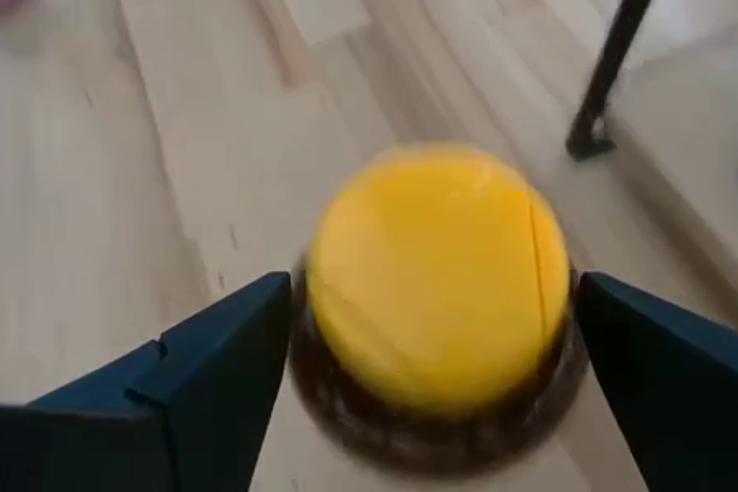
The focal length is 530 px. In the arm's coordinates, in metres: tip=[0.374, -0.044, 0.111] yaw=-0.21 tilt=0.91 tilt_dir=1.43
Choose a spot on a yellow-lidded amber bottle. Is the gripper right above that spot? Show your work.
Yellow-lidded amber bottle: pixel (436, 296)
Going straight down, the gripper lands at: (441, 290)
Gap right in the picture ≈ -0.001 m
Gap up in the picture ≈ -0.008 m
Picture right, in the arm's axes = (cos(yaw), sin(yaw)) = (cos(-0.21), sin(-0.21)) = (0.978, -0.208)
Picture up, in the arm's axes = (-sin(yaw), cos(yaw)) = (0.208, 0.978)
Move = gap right × picture right + gap up × picture up = -0.001 × (0.978, -0.208) + (-0.008) × (0.208, 0.978) = (-0.003, -0.008) m
Goal = tip + move = (0.374, -0.044) + (-0.003, -0.008) = (0.371, -0.052) m
Length of the move = √((-0.003)² + (-0.008)²) = 0.009 m
Lined up (within 0.02 m)? 0.009 < 0.02, so yes
